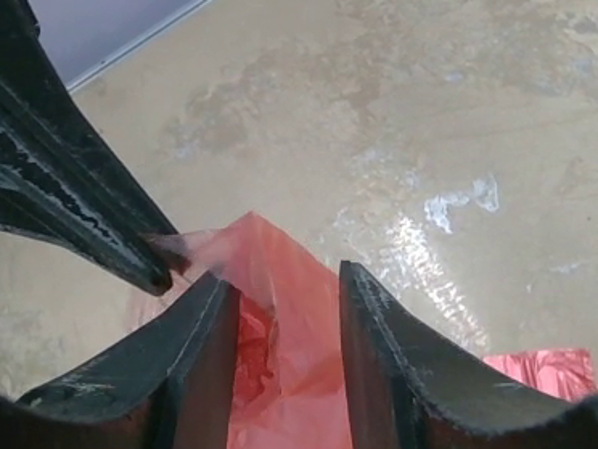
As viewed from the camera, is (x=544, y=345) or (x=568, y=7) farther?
(x=568, y=7)

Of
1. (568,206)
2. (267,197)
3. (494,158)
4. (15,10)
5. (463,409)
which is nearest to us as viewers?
(463,409)

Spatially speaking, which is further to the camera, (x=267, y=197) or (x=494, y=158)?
(x=267, y=197)

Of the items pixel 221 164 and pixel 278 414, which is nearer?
pixel 278 414

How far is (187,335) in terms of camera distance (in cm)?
9.8

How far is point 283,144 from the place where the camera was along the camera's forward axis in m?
0.567

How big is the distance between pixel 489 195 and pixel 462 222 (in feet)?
0.099

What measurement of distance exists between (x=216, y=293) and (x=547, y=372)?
0.363 metres

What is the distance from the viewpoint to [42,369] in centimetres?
55.6

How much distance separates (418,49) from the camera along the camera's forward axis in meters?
0.560

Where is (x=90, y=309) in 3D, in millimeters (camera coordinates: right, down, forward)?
(-186, 76, 565)

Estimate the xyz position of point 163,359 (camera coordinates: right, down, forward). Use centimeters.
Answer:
(-1.9, 1.9, 8.9)

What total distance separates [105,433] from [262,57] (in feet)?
1.947

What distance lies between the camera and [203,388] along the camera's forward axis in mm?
99

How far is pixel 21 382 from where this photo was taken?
558 millimetres

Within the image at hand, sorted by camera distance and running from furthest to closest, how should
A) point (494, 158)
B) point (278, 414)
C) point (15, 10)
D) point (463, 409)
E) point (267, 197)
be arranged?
point (267, 197) > point (494, 158) > point (278, 414) > point (15, 10) > point (463, 409)

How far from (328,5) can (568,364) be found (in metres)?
0.392

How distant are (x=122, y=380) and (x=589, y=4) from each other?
0.556m

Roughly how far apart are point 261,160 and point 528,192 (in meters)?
0.228

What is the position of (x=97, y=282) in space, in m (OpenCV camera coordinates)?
(-0.183, 0.052, 0.573)

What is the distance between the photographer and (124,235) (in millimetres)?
131

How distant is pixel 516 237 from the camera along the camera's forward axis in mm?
468

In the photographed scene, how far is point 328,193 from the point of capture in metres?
0.532
